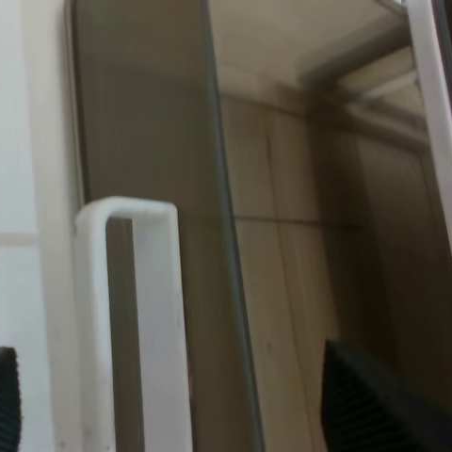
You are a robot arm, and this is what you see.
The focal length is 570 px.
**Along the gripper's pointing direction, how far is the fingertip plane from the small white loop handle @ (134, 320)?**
12.9 centimetres.

